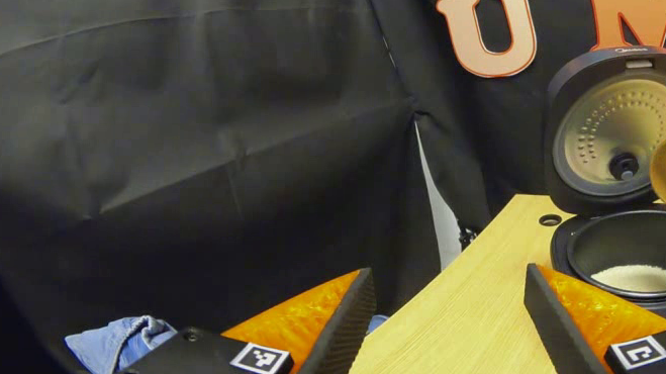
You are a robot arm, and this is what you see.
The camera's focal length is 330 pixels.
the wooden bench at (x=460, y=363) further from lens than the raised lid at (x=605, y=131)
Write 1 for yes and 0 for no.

1

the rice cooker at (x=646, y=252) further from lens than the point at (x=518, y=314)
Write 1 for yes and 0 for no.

0

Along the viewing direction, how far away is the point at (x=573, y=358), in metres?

about 0.068 metres

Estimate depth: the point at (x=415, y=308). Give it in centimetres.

about 52.6 centimetres

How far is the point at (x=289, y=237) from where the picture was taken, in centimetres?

about 79.4 centimetres

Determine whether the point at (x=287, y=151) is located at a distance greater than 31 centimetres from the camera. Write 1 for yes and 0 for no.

1

